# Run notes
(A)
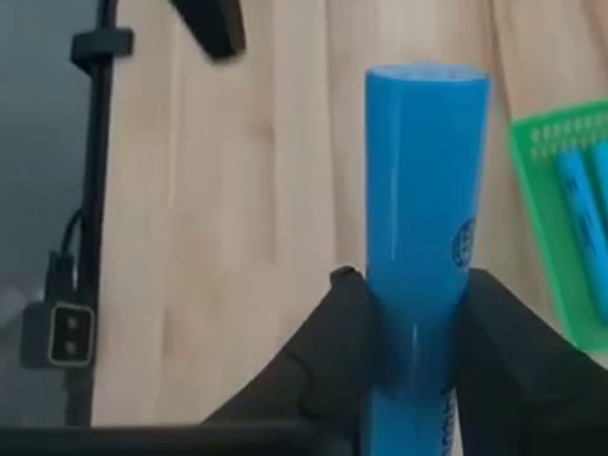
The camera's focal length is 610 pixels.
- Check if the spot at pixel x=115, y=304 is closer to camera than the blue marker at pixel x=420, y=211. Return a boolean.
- False
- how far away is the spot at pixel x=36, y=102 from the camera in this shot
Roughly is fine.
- The distance from the camera to the spot at pixel x=36, y=102 is 1.68 meters.
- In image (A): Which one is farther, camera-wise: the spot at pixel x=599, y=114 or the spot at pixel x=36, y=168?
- Looking at the spot at pixel x=599, y=114 and the spot at pixel x=36, y=168, the one further back is the spot at pixel x=36, y=168.
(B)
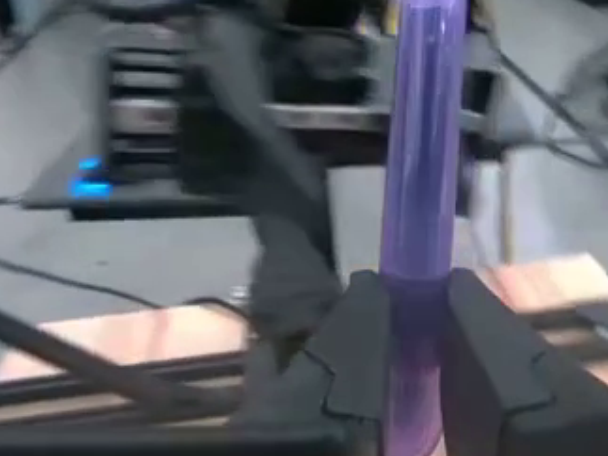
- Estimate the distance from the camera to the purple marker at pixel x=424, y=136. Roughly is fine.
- The range from the camera to the purple marker at pixel x=424, y=136 is 0.10 meters.
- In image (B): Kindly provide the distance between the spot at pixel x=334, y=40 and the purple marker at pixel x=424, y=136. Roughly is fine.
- The purple marker at pixel x=424, y=136 lies at a distance from the spot at pixel x=334, y=40 of about 0.18 meters.
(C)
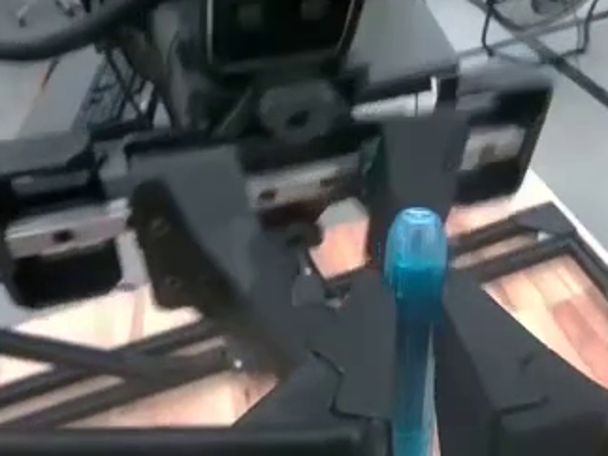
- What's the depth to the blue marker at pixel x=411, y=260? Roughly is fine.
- In this image, the depth of the blue marker at pixel x=411, y=260 is roughly 0.10 meters.
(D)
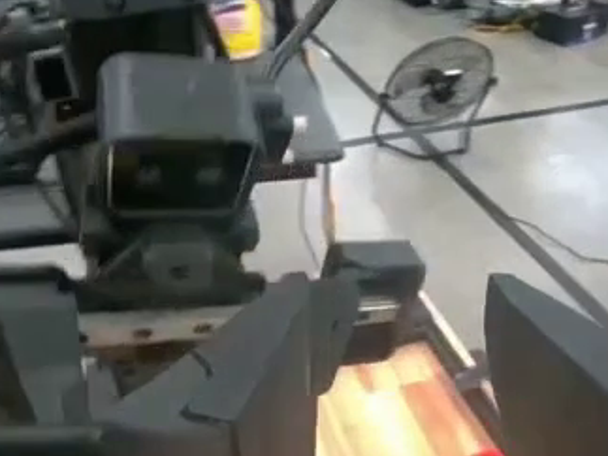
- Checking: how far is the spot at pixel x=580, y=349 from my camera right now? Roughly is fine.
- The z-distance from the camera to the spot at pixel x=580, y=349 is 0.07 meters.
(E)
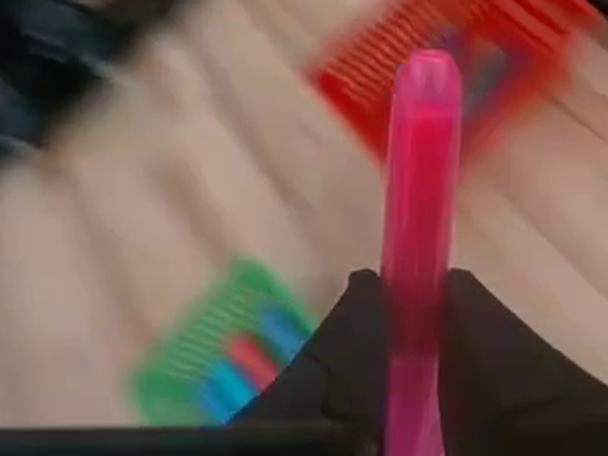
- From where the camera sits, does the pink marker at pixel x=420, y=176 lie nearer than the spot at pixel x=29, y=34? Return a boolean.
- True
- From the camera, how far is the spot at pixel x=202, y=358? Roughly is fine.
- The distance between the lens and the spot at pixel x=202, y=358 is 0.40 meters.
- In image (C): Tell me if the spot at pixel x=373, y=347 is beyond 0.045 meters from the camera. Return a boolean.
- True
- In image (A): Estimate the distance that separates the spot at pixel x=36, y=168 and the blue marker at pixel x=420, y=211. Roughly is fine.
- A string stretched from the spot at pixel x=36, y=168 to the blue marker at pixel x=420, y=211 would measure 1.70 meters.
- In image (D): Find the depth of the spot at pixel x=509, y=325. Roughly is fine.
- The spot at pixel x=509, y=325 lies at roughly 0.09 meters from the camera.
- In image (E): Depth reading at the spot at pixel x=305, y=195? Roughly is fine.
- The range from the camera to the spot at pixel x=305, y=195 is 0.44 meters.
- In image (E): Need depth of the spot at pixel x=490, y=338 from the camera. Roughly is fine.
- The estimated depth of the spot at pixel x=490, y=338 from the camera is 0.08 meters.
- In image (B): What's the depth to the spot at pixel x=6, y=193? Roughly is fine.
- From where the picture was taken, the spot at pixel x=6, y=193 is about 2.96 meters away.
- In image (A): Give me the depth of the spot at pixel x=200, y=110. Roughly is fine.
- The distance between the lens and the spot at pixel x=200, y=110 is 0.51 meters.
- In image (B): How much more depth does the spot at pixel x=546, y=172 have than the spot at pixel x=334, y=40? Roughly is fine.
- How much farther the spot at pixel x=546, y=172 is than the spot at pixel x=334, y=40 from the camera: 2.38 meters.
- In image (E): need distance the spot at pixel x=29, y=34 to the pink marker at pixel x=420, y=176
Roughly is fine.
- Going straight from the spot at pixel x=29, y=34 to the pink marker at pixel x=420, y=176 covers 0.53 meters.
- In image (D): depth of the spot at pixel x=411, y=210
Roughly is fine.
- From the lens, the spot at pixel x=411, y=210 is about 2.61 meters away.
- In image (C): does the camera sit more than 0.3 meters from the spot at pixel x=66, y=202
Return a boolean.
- False
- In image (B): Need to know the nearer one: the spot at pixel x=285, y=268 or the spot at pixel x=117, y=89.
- Looking at the spot at pixel x=285, y=268 and the spot at pixel x=117, y=89, what sits nearer the lens is the spot at pixel x=117, y=89.
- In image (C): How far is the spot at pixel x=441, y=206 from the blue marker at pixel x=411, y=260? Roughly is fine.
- A string stretched from the spot at pixel x=441, y=206 to the blue marker at pixel x=411, y=260 would measure 0.08 meters.
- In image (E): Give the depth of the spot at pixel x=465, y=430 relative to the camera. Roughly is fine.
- The photo places the spot at pixel x=465, y=430 at a depth of 0.07 meters.
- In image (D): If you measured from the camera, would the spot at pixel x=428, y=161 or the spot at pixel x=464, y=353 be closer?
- Of the spot at pixel x=428, y=161 and the spot at pixel x=464, y=353, the one in front from the camera's view is the spot at pixel x=464, y=353.
